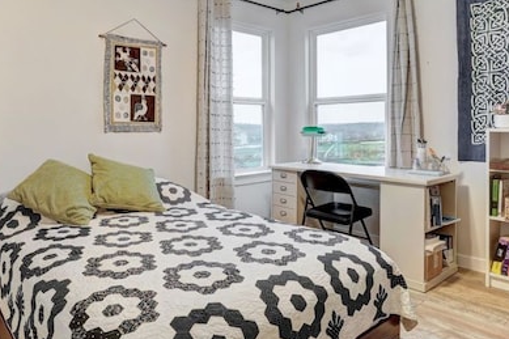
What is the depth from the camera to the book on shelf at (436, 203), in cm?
284.2
